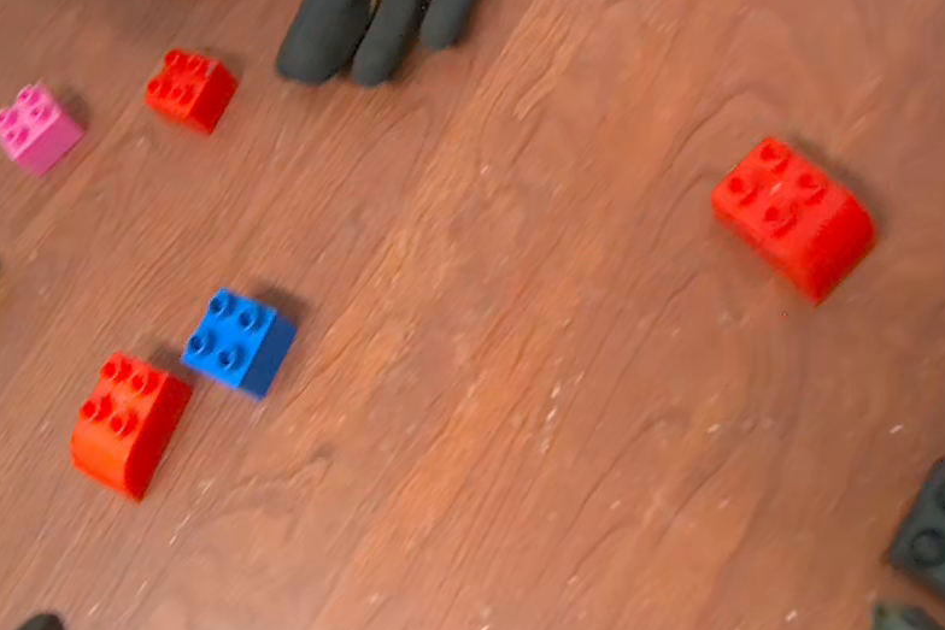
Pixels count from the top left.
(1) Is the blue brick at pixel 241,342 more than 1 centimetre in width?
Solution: yes
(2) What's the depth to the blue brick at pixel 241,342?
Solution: 32.3 centimetres
